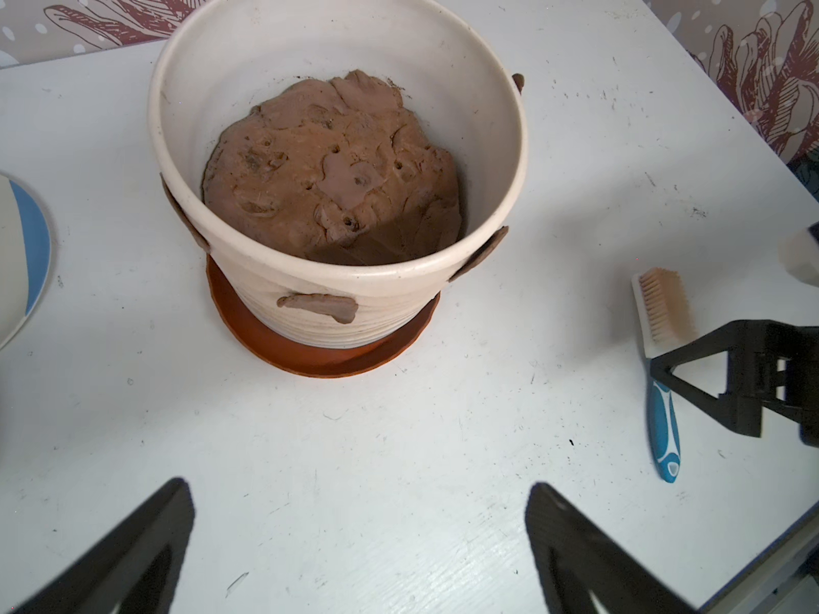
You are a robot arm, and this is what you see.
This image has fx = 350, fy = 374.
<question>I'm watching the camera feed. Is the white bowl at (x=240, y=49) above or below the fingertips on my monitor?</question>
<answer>above</answer>
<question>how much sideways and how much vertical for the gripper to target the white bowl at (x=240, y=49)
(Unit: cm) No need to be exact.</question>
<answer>8 left, 12 up</answer>
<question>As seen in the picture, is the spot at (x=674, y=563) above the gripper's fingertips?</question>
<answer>no</answer>
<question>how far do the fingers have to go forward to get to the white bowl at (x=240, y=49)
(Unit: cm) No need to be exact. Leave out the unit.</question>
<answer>21</answer>
